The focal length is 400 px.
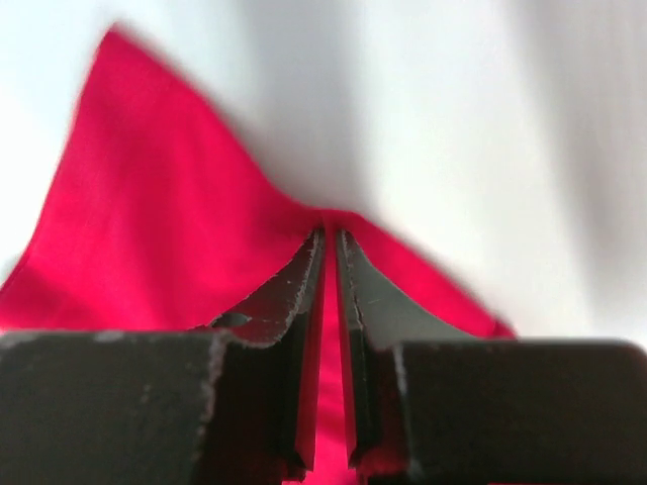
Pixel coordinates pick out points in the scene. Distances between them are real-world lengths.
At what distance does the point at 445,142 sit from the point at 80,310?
7.64 inches

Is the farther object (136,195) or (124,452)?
(136,195)

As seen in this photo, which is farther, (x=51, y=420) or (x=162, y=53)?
(x=162, y=53)

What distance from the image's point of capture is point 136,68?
140mm

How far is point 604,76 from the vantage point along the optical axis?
138 mm

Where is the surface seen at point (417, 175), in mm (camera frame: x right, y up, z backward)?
(35, 29, -158)

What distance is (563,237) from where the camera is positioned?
0.169 m

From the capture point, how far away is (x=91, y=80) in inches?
5.58

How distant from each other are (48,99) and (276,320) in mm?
145

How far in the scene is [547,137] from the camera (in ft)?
0.492

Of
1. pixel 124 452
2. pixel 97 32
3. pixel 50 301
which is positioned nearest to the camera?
pixel 124 452

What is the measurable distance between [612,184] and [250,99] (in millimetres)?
151

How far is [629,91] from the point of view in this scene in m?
0.138

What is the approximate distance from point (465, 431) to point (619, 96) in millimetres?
161

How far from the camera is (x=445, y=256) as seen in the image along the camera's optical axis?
0.172 m

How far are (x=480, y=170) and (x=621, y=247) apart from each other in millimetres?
74

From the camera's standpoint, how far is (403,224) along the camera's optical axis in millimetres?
166

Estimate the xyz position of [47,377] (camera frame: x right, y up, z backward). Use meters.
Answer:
(-0.027, -0.012, -0.034)

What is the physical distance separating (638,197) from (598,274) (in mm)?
40

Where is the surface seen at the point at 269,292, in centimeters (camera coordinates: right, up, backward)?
(-1.6, -1.2, -9.4)

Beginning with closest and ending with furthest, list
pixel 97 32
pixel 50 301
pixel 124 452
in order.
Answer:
pixel 124 452, pixel 97 32, pixel 50 301

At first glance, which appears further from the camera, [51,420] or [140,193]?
[140,193]

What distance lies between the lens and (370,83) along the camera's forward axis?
143mm
